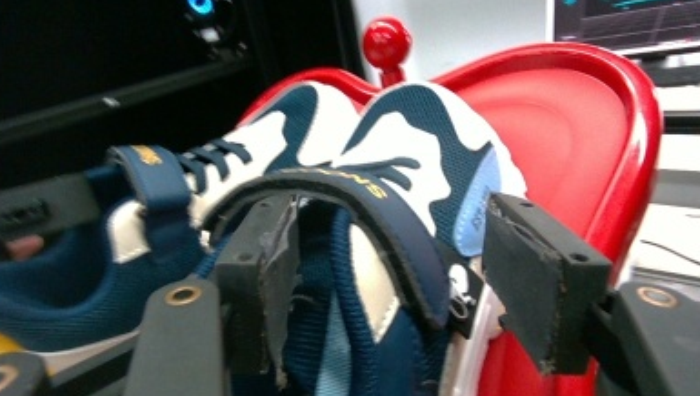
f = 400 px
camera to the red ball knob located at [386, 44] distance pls 24.4 cm
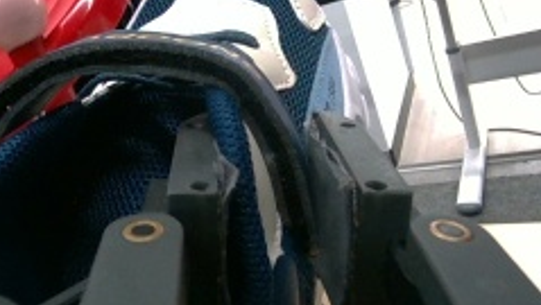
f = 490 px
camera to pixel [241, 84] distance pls 9.2 cm
